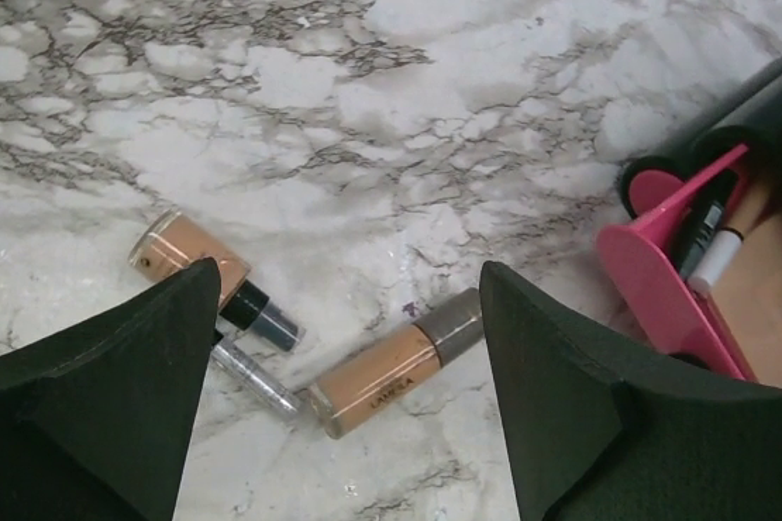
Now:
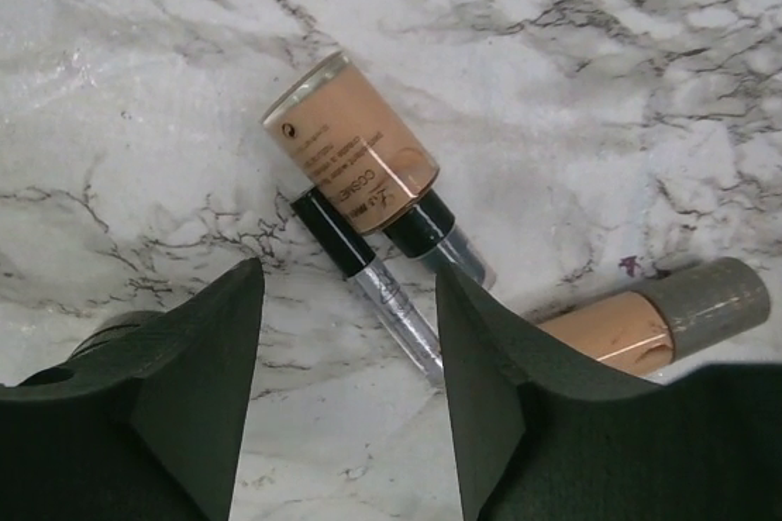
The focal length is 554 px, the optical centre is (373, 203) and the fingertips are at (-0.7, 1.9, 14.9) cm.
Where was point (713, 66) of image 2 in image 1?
[430, 170]
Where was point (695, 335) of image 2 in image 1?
[452, 343]
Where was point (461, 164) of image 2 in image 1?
[275, 265]
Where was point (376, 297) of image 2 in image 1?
[229, 365]
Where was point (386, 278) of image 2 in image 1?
[235, 350]
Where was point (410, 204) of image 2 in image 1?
[232, 293]
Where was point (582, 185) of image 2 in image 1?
[362, 262]
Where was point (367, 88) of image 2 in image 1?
[192, 227]
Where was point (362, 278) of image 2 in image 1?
[216, 353]
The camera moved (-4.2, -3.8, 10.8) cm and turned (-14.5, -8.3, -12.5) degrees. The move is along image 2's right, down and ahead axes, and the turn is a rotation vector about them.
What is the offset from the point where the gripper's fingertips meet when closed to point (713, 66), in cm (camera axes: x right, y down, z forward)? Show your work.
Same point in image 1: (430, 170)
Lens distortion: small
With the camera's turn undone = (430, 170) rotated by (14.5, 8.3, 12.5) degrees = (540, 46)
Shift in x = 540 - 713 = -173 px
Pixels from centre = 540 - 373 = 167 px
Depth = (focal length * move right - pixels from centre * move ahead) / shift = (554 * (-4.2) - 167 * 10.8) / (-173) = (-2326.8 - 1803.6) / (-173) = -4130.4 / (-173) = 23.9 cm
Right of the camera ~ 14.8 cm
Down from the camera ~ -6.0 cm
From the fingertips = (right, down, depth) - fingertips = (14.8, -6.0, 23.9) - (-0.7, 1.9, 14.9) = (15.5, -7.9, 9.0) cm
Would the fingertips close on that exact spot? no
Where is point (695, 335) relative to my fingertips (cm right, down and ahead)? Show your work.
Same point in image 1: (452, 343)
Lens distortion: small
With the camera's turn undone = (452, 343) rotated by (14.5, 8.3, 12.5) degrees = (514, 225)
Shift in x = 514 - 695 = -181 px
Pixels from centre = 514 - 373 = 141 px
Depth = (focal length * move right - pixels from centre * move ahead) / shift = (554 * (-4.2) - 141 * 10.8) / (-181) = (-2326.8 - 1522.8) / (-181) = -3849.6 / (-181) = 21.3 cm
Right of the camera = (x - centre x) * depth / focal length = (695 - 373) * 21.3 / 554 = 12.4 cm
Down from the camera = (y - centre y) * depth / focal length = (335 - 203) * 21.3 / 554 = 5.1 cm
From the fingertips = (right, down, depth) - fingertips = (12.4, 5.1, 21.3) - (-0.7, 1.9, 14.9) = (13.1, 3.2, 6.4) cm
Would the fingertips close on that exact spot? no
